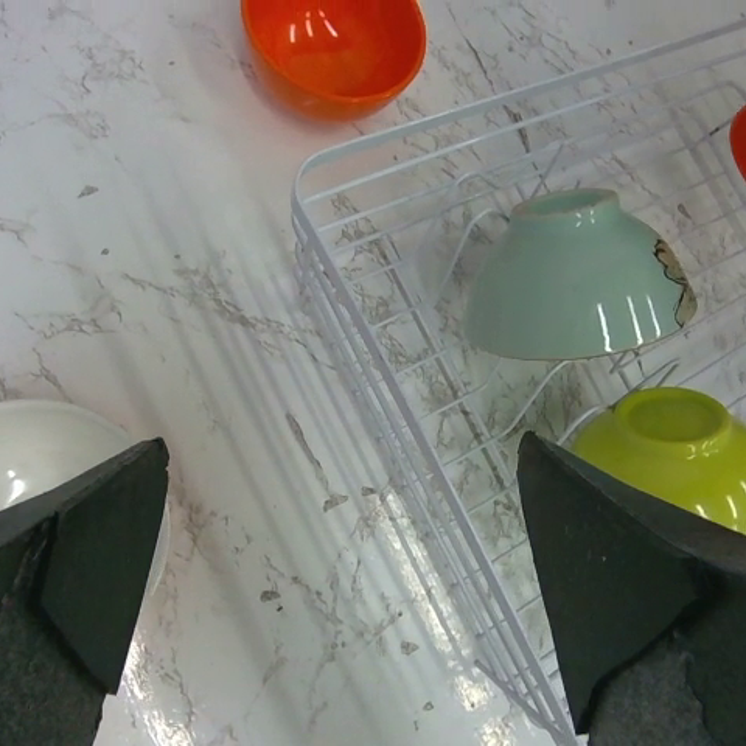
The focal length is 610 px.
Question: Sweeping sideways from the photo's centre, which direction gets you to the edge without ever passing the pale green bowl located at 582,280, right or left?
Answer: left

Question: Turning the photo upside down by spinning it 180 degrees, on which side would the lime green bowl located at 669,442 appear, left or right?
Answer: left

